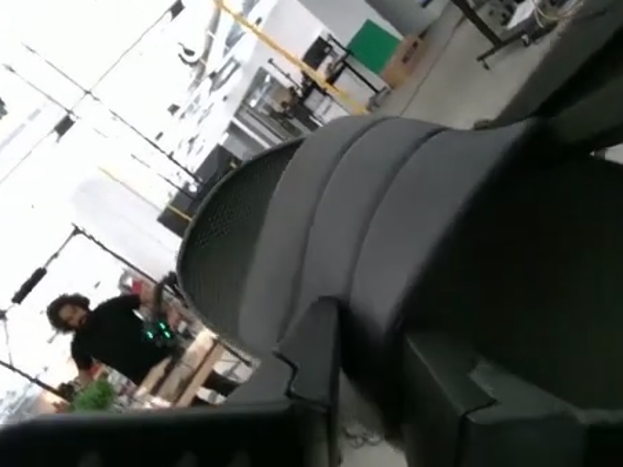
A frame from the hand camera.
Please report the distance between the lens and the matte black slide at [429, 218]. Report lengths in cm.
Answer: approximately 9.1 cm
Give me the range from the camera to the point at [181, 39]. Report lengths in cm.
Answer: approximately 405.5 cm
Depth estimate for the point at [33, 291], please. Report lengths in cm.
Answer: approximately 319.9 cm
What's the length of the vector from the matte black slide at [429, 218] to the point at [280, 347] in cm?
Answer: approximately 3.9 cm
depth from camera for the point at [343, 305]
Report lengths in cm.
Answer: approximately 10.1 cm
Which has the larger depth value, the point at [112, 142] or the point at [325, 310]?
Answer: the point at [112, 142]
Tell me the distance between the point at [112, 142] and the point at [33, 291]. Report lengths in cm.
Answer: approximately 134.1 cm
Which one's nearer, the point at [280, 347] or the point at [397, 175]?
Answer: the point at [280, 347]
